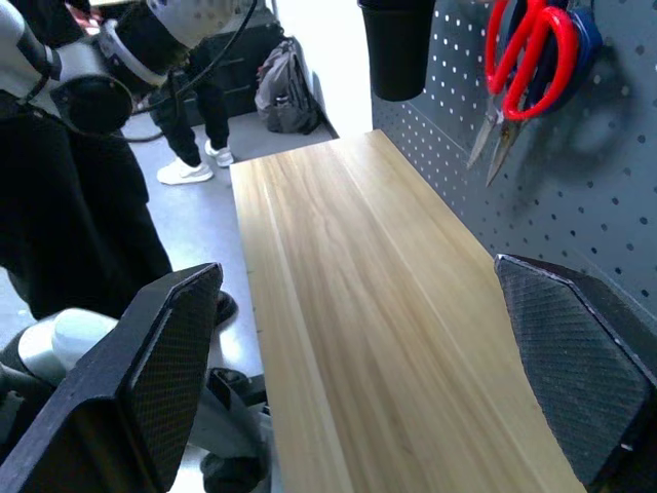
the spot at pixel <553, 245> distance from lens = 37 centimetres
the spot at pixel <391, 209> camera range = 58 centimetres
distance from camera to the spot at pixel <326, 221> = 58 centimetres
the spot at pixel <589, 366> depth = 7 centimetres
